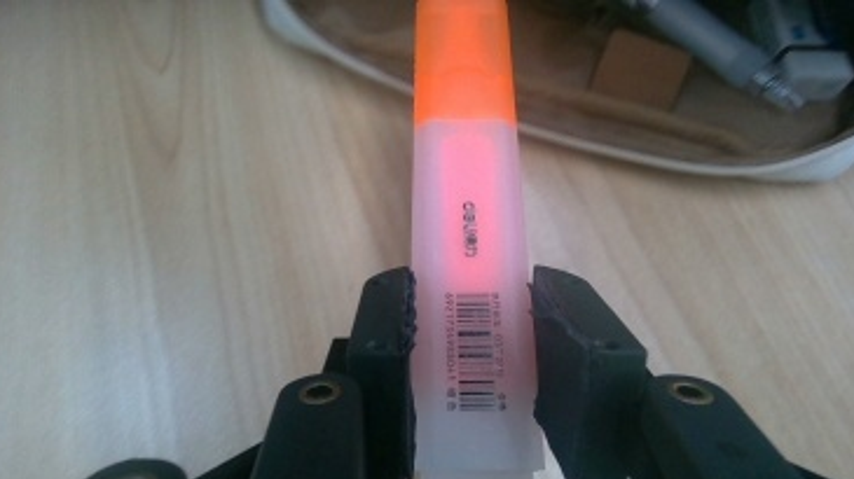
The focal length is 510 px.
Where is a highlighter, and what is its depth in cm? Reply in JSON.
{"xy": [478, 438], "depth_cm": 8.0}
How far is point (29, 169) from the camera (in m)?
0.170
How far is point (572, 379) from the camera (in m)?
0.069
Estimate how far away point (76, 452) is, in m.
0.134
